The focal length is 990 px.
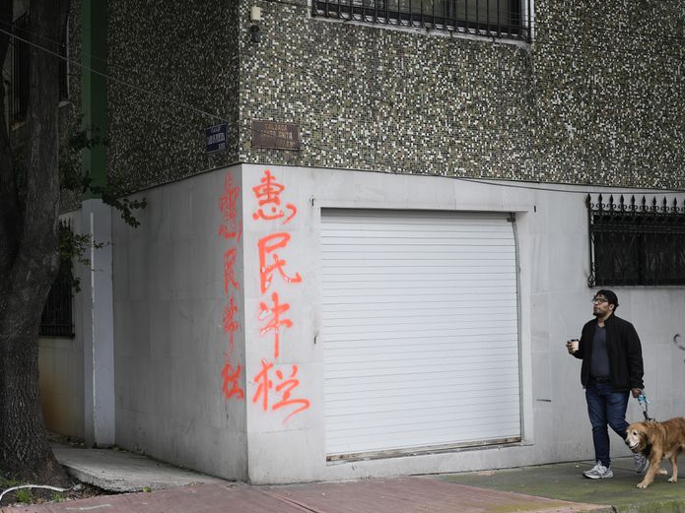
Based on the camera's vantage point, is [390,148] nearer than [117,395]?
Yes

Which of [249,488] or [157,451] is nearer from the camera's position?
[249,488]

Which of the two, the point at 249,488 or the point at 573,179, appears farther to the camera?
the point at 573,179

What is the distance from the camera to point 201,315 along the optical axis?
34.9 ft

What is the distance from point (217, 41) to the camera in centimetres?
1037

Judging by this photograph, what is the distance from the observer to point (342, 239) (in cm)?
1056

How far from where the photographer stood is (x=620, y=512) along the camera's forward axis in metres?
8.75

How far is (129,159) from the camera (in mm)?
12427

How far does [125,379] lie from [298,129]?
14.3ft

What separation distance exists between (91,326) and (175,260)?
7.10 ft

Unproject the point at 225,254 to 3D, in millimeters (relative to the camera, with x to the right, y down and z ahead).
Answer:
(-1207, -20, 10167)

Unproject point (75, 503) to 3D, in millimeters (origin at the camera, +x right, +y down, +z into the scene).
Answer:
(-2458, 2277, 9088)

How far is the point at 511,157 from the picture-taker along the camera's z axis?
11487 millimetres

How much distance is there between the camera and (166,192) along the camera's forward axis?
1155cm

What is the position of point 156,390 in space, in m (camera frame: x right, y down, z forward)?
(-2.20, 1.59, 11.68)

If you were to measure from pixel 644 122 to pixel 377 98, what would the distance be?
12.6 ft

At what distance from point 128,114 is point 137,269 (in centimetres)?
196

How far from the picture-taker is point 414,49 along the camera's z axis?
11.0 metres

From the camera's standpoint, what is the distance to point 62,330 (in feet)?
45.6

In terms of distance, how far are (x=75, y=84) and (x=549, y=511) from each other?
8635 mm

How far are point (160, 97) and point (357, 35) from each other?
2.57 metres
